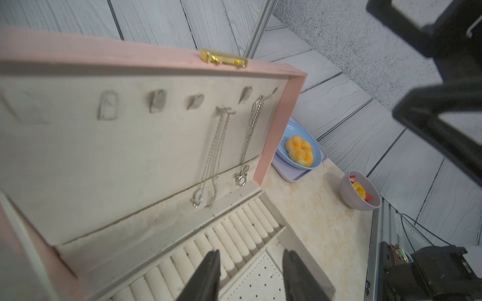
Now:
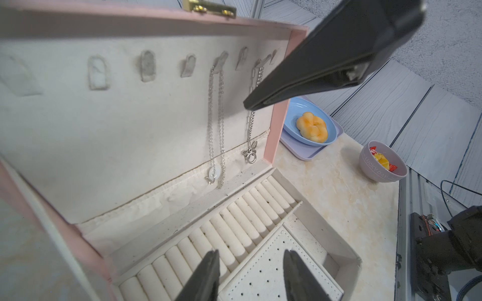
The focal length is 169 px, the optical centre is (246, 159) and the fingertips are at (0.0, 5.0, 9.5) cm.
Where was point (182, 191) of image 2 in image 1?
[171, 212]
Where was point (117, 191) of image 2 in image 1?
[104, 212]
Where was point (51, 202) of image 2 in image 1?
[35, 225]
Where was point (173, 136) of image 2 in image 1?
[171, 163]
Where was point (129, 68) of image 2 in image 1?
[140, 102]
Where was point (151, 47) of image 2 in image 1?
[164, 86]
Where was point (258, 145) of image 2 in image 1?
[250, 168]
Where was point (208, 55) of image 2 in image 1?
[215, 93]
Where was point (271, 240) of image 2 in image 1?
[253, 265]
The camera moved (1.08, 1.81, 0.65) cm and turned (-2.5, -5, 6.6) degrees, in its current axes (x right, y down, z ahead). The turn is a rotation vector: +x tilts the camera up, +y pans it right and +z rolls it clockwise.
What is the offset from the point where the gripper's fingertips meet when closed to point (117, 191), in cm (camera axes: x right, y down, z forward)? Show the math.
Same point in image 1: (104, 212)
Lens distortion: small
With the camera's turn undone = (104, 212) rotated by (2.5, 5, -6.6) degrees = (135, 215)
Disparity in y = 215 - 191 = 24 px
Pixels from centre = 215 - 159 = 56 px
Depth = (focal length × move down - pixels from centre × move ahead) / disparity = (169 × 1.81 - 56 × 0.65) / 24 = (305.89 - 36.4) / 24 = 269.49 / 24 = 11.2 cm
Right of the camera = (x - centre x) × depth / focal length = (117 - 246) × 11.2 / 169 = -8.5 cm
Down from the camera = (y - centre y) × depth / focal length = (191 - 159) × 11.2 / 169 = 2.1 cm
From the fingertips = (right, down, depth) - fingertips = (-8.5, 2.1, 11.2) - (0.0, 5.0, 9.5) = (-8.5, -2.9, 1.7) cm
Would closing now pinch that exact spot? no
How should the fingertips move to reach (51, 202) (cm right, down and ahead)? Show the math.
Same point in image 1: (35, 225)
Lens distortion: small
With the camera's turn undone = (35, 225) rotated by (2.5, 5, -6.6) degrees = (79, 231)
Disparity in y = 231 - 202 = 29 px
Pixels from centre = 231 - 159 = 72 px
Depth = (focal length × move down - pixels from centre × move ahead) / disparity = (169 × 1.81 - 72 × 0.65) / 29 = (305.89 - 46.8) / 29 = 259.09 / 29 = 8.9 cm
Right of the camera ≈ -10.4 cm
Down from the camera ≈ 2.1 cm
From the fingertips = (right, down, depth) - fingertips = (-10.4, 2.1, 8.9) - (0.0, 5.0, 9.5) = (-10.4, -2.9, -0.6) cm
Would closing now pinch that exact spot? no
